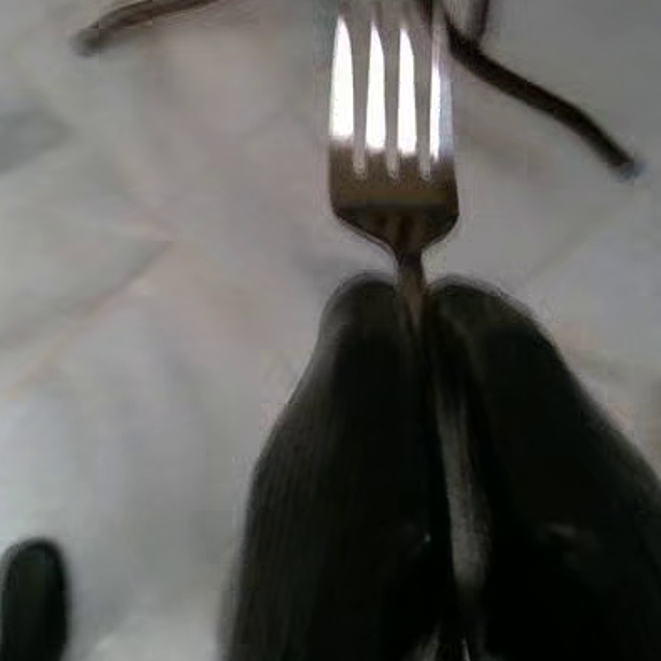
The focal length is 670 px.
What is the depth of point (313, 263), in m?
0.734
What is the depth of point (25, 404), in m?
0.695
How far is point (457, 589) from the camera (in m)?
0.065
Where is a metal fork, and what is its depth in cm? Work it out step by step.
Position in the image: (392, 186)
Edges: (330, 167), (452, 167)
Size in the image = 452 - 330 = 122 px
True size ≈ 2.0 cm
Depth = focal length · true size / size in the image = 670 · 2.0 / 122 = 11.0 cm
